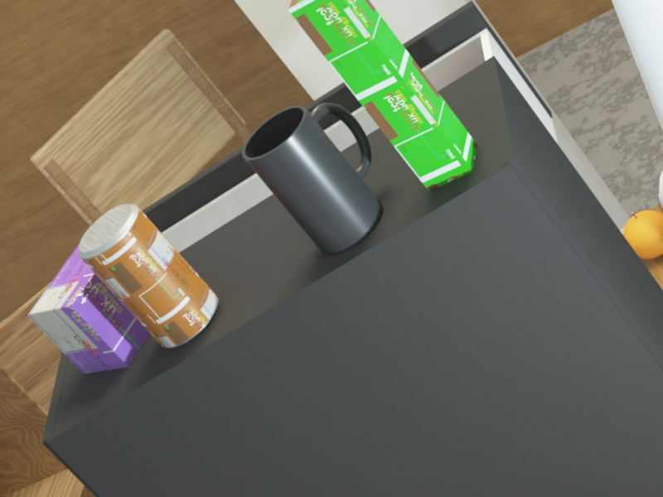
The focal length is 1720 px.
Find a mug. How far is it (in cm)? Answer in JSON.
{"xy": [316, 176], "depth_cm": 141.9}
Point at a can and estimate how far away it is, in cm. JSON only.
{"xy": [148, 276], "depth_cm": 147.2}
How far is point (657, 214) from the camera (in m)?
2.107
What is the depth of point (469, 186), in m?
1.406
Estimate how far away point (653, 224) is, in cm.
209.3
